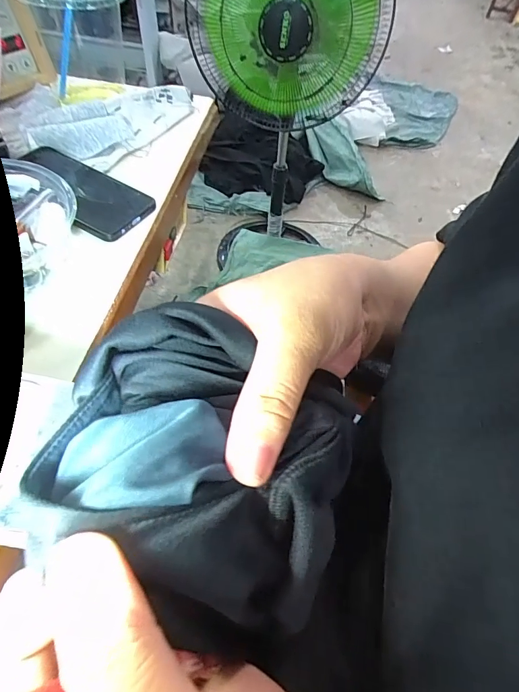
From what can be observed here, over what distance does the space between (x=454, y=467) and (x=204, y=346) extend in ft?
0.365

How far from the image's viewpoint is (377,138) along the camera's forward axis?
211.8 cm

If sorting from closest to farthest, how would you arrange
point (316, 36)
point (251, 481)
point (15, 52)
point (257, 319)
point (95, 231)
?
point (251, 481) < point (257, 319) < point (95, 231) < point (15, 52) < point (316, 36)

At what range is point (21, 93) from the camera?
0.534m

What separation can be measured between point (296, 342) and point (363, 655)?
0.562ft

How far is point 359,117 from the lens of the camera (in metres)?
2.037

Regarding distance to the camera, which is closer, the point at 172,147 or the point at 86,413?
the point at 86,413

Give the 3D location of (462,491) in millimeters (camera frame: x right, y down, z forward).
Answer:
(77, 55, 155)

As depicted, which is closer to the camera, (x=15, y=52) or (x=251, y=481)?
(x=251, y=481)

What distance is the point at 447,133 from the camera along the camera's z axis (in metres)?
2.245

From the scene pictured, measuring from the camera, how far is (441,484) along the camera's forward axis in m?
0.162

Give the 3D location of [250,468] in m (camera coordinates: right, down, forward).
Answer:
(-0.003, 0.042, 0.141)

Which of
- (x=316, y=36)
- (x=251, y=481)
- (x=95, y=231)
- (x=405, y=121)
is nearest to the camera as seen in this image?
(x=251, y=481)

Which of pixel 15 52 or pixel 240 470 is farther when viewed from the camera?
pixel 15 52

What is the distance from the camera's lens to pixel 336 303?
0.177 metres

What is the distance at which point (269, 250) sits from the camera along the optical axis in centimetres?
141.5

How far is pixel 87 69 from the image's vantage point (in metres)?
2.030

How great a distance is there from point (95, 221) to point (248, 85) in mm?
704

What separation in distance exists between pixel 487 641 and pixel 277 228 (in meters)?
1.367

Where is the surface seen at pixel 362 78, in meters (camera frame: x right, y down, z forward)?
(0.236, -0.609, 0.926)

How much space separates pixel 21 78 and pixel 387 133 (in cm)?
206.4

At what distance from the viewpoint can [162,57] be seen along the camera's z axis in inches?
77.78

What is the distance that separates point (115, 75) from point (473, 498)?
2597 millimetres
